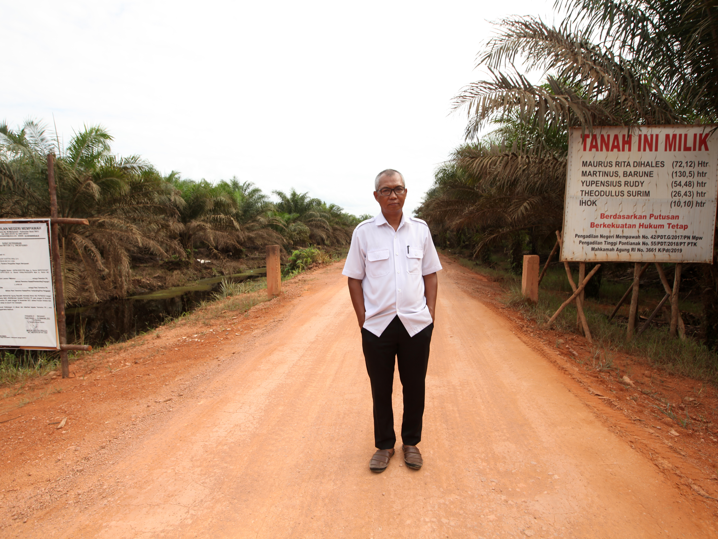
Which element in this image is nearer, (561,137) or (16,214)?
(561,137)

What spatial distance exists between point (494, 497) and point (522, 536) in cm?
33

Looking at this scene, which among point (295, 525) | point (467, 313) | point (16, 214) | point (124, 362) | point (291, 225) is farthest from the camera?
point (291, 225)

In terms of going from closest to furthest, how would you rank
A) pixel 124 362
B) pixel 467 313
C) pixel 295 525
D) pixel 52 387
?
pixel 295 525
pixel 52 387
pixel 124 362
pixel 467 313

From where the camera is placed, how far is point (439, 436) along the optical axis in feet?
11.2

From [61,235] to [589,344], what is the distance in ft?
44.9

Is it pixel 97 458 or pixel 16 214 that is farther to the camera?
pixel 16 214

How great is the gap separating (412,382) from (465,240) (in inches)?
1182

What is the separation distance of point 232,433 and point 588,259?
536 cm

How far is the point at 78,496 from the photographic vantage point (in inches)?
109

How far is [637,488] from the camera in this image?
2.72 meters

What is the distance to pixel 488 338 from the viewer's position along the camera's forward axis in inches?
249

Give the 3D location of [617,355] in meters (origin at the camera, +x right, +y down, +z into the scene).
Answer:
(3.44, 1.15, 5.57)

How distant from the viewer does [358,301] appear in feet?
9.66

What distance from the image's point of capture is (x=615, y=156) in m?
5.90

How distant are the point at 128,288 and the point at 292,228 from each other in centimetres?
1392

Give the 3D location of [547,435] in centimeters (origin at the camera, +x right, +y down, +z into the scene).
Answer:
(153, 134, 341)

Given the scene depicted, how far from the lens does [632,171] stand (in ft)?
19.2

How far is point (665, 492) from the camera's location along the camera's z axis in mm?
2675

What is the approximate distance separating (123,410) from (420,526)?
308 centimetres

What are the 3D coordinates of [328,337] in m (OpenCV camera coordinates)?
(-0.46, 1.03, 6.39)

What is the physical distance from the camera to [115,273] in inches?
559

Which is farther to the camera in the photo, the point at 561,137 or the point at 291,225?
the point at 291,225
